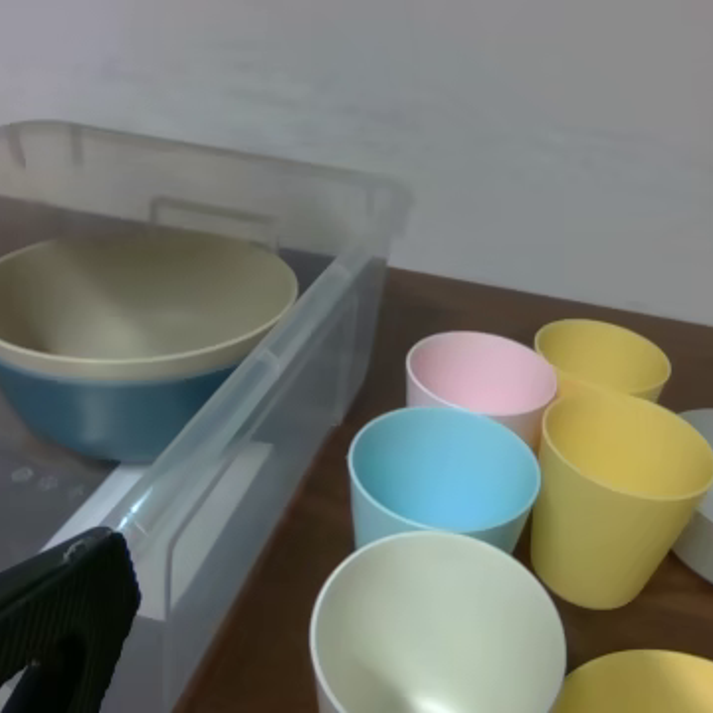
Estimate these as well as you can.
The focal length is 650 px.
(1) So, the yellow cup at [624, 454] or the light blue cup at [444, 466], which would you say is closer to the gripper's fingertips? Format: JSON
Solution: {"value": "light blue cup"}
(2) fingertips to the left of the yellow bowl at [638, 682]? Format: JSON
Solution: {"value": true}
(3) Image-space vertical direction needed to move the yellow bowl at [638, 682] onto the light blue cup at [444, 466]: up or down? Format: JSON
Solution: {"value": "up"}
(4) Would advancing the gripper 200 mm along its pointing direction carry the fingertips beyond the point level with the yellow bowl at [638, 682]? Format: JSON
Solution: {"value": true}
